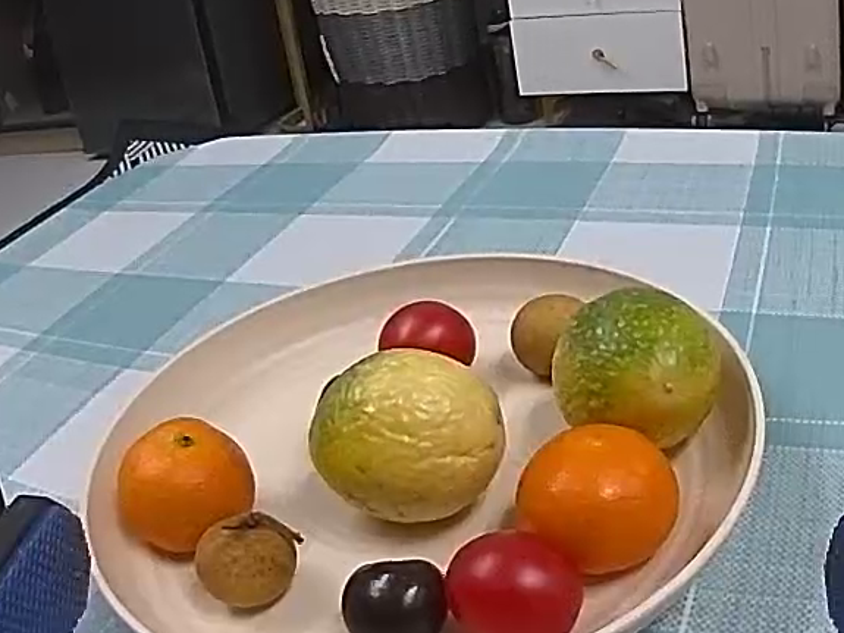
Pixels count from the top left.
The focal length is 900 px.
Would the cream plate located at (256, 376) be cut away before the middle if you cropped the photo bit by bit from its right side? Answer: no
Is the cream plate located at (256, 376) closest to the right or left edge of the photo? Answer: left
If the photo were flipped upside down, which of the red tomato located at (517, 595) or the orange located at (599, 489) would end up nearer the bottom edge? Answer: the orange
Suppose the lens faces north horizontally: is the orange located at (599, 489) more to the east or west of the image centre? Answer: east
